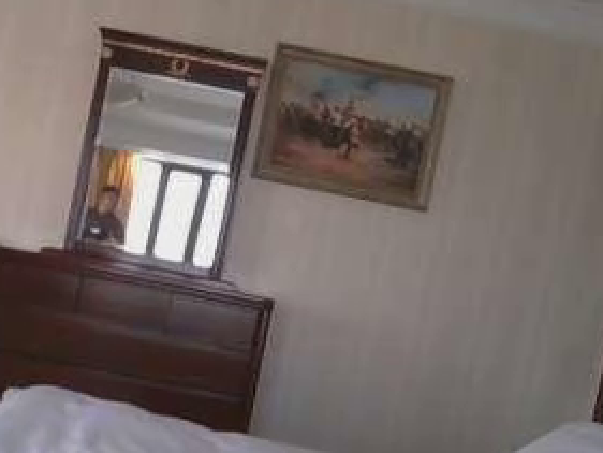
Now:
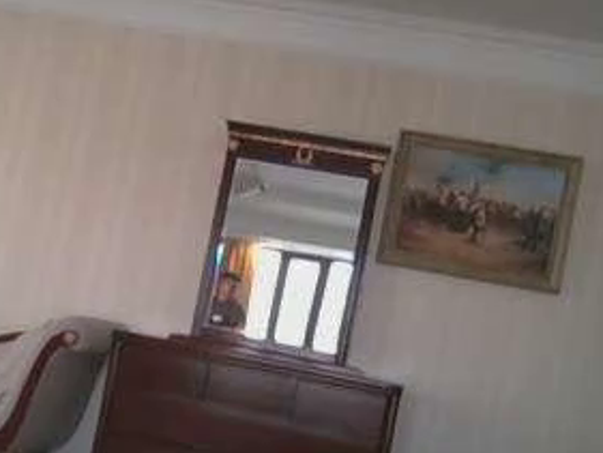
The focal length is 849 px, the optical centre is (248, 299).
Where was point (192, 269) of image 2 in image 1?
[64, 180]
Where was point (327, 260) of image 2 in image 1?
[205, 173]
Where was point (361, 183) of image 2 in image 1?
[237, 96]
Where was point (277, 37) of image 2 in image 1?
out of view
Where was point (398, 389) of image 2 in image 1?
[270, 303]
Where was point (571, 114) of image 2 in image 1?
[444, 34]
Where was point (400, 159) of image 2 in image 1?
[276, 73]
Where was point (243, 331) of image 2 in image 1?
[120, 245]
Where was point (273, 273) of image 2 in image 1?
[152, 186]
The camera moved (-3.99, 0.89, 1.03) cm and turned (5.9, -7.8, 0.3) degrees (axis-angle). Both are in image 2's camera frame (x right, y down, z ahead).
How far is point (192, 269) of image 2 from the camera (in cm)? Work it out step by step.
Match in image 1: (64, 180)
Lens distortion: small
Without the rotation = (64, 180) rotated by (-5.9, 7.8, -0.3) degrees = (183, 270)
Disparity in x = 183 - 192 = -9 px, too small to triangulate
Estimated depth ≈ 384.0 cm
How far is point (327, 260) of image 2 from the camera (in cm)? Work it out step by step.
Match in image 1: (205, 173)
Lens distortion: small
Without the rotation = (205, 173) rotated by (-5.9, 7.8, -0.3) degrees = (320, 261)
Disparity in x = 320 - 327 = -7 px, too small to triangulate
Estimated depth ≈ 375.1 cm
